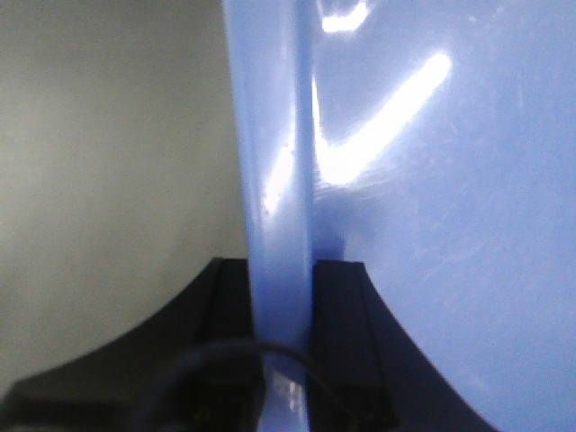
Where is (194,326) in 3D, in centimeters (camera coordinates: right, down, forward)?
(-1.5, 2.3, 7.9)

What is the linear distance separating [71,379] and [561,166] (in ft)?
0.499

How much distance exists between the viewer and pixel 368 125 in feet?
0.438

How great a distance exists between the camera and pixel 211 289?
9.3cm

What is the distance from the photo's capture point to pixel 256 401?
0.253 ft

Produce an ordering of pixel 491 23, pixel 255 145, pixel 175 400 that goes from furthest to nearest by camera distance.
pixel 491 23 → pixel 255 145 → pixel 175 400

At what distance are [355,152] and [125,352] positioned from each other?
92 mm

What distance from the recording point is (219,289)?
94mm

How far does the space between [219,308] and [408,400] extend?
4.0 centimetres

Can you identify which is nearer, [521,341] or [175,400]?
[175,400]

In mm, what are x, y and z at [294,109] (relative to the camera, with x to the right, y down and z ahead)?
(3, -17, 89)

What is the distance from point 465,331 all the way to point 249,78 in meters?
0.126

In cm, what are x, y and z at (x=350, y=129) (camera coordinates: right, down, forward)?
(2.2, -2.0, 13.4)

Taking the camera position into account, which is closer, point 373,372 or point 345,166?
point 373,372

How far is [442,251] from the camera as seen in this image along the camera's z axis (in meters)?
0.150

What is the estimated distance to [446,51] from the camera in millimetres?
129

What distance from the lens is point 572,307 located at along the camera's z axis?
0.149m

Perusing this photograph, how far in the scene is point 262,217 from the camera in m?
0.091

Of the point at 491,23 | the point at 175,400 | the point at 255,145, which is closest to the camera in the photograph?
the point at 175,400

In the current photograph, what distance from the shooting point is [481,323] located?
15.9cm

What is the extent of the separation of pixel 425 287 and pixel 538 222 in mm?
43

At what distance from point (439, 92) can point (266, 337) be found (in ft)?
0.290

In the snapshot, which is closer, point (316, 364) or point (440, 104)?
point (316, 364)
